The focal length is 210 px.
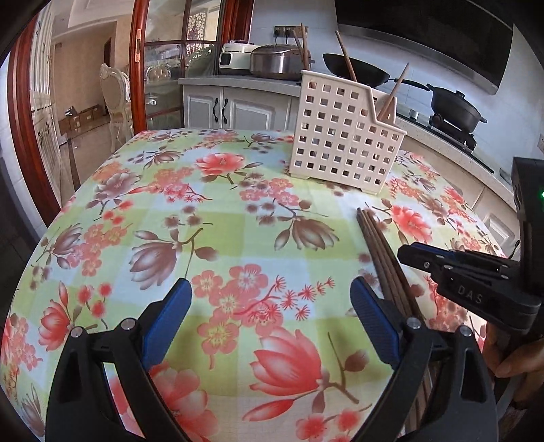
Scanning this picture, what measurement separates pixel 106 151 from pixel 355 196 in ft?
9.752

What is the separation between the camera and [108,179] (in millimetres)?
252

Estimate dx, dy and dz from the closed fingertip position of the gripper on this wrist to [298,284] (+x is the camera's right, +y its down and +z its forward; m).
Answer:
(0.022, 0.015, 0.036)

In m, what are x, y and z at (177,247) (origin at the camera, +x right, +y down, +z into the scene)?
(-0.086, 0.022, 0.179)

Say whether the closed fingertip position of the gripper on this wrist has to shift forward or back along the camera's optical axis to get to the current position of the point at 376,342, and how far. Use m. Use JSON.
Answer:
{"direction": "back", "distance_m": 0.056}

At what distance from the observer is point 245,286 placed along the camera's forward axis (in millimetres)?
159

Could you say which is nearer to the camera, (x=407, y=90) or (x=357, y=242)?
(x=357, y=242)

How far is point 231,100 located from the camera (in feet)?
2.750

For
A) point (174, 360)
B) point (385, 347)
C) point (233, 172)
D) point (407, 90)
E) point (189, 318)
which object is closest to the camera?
point (385, 347)

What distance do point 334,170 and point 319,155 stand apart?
0.032 meters

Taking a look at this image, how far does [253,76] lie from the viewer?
926mm

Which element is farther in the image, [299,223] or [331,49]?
[331,49]

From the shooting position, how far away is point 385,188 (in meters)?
0.308

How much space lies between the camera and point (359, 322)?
0.143 metres

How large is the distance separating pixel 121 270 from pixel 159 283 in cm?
4.4

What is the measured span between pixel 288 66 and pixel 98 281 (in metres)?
1.126

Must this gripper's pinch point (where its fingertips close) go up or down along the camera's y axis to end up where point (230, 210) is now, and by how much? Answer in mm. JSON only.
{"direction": "up", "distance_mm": 48}

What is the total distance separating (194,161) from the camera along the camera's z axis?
0.990ft

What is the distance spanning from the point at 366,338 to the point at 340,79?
258mm

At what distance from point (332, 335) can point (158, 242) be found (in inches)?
6.74

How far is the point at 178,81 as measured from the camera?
957 mm

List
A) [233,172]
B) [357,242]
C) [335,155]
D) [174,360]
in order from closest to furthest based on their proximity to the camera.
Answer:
[174,360] → [357,242] → [335,155] → [233,172]

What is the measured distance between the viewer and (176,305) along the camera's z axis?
9.4cm

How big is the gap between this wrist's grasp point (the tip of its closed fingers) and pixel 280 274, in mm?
42

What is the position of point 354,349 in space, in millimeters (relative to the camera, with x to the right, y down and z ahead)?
(61, 92, 126)

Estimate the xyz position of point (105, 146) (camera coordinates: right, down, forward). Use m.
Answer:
(-2.318, -1.074, 2.096)

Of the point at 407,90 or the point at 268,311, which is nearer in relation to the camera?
the point at 268,311
